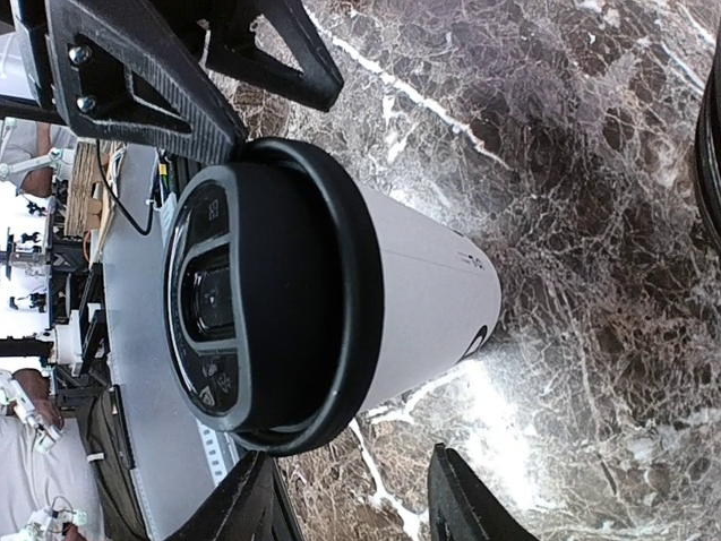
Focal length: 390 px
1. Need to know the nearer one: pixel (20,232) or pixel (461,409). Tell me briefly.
The nearer one is pixel (461,409).
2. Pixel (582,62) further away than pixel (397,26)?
no
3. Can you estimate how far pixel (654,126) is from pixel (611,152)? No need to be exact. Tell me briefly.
Around 23 millimetres, point to point.
